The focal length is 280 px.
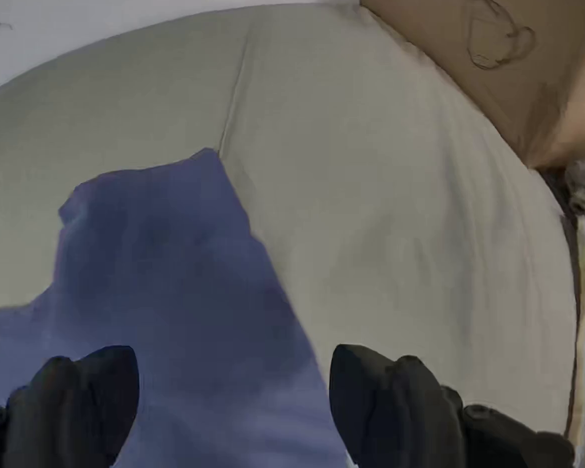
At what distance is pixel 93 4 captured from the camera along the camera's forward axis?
39.9 centimetres

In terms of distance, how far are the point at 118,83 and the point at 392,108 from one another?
38.8cm

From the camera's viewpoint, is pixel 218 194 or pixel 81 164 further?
pixel 81 164

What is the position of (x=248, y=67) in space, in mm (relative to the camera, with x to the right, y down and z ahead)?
(-52, -229, 344)

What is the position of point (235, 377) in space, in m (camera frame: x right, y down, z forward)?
(-0.031, 0.087, 0.155)

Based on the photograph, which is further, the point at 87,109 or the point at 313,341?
the point at 87,109

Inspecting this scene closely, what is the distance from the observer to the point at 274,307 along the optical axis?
0.590ft

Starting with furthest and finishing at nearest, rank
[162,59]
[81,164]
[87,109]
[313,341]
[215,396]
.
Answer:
1. [162,59]
2. [87,109]
3. [81,164]
4. [313,341]
5. [215,396]

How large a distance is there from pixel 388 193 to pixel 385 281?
81 millimetres

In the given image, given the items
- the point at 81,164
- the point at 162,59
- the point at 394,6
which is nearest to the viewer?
the point at 81,164

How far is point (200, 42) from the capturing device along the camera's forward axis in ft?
1.319

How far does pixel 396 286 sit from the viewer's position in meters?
0.194

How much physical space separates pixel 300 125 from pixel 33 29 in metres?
0.757

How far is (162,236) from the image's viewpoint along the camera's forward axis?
0.198 metres

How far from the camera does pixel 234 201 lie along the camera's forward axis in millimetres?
219

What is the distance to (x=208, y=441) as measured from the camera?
0.133 m

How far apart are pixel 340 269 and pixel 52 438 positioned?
0.603ft

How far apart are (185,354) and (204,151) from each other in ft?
0.595

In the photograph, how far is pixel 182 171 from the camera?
0.230 metres

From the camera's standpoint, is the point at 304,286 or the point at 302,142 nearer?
the point at 304,286

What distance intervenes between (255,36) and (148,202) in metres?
0.380

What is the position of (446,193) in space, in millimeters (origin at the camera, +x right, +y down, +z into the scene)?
(146, -36, 243)

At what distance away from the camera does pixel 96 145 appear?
0.257 m
